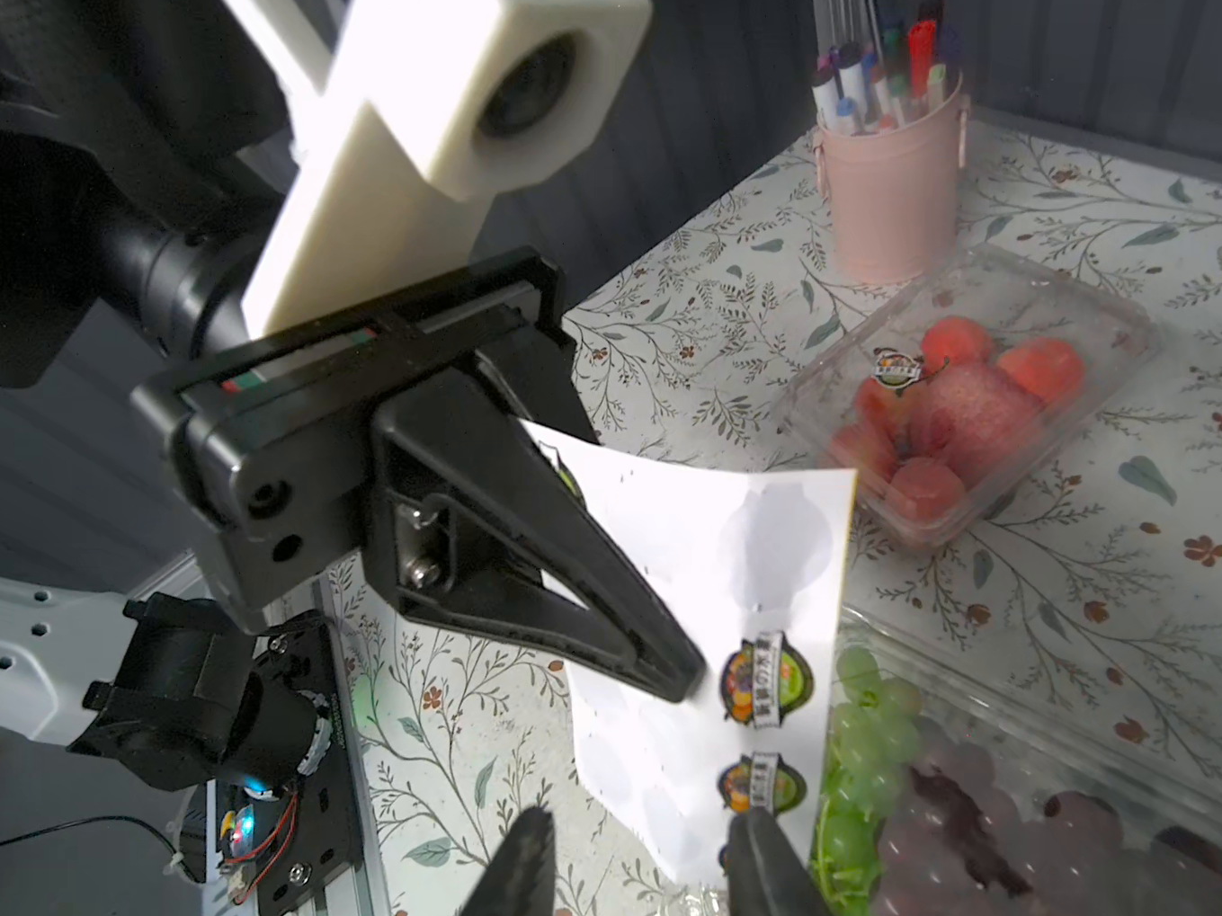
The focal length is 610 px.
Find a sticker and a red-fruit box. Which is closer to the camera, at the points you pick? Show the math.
Sticker: pixel (769, 680), depth: about 11.0 cm
Red-fruit box: pixel (991, 359), depth: about 36.7 cm
Comparison: 11.0 < 36.7
Closer: sticker
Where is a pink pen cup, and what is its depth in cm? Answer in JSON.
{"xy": [888, 175], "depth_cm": 42.2}
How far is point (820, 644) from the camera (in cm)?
10.6
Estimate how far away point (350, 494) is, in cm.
12.8
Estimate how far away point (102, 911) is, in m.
0.427
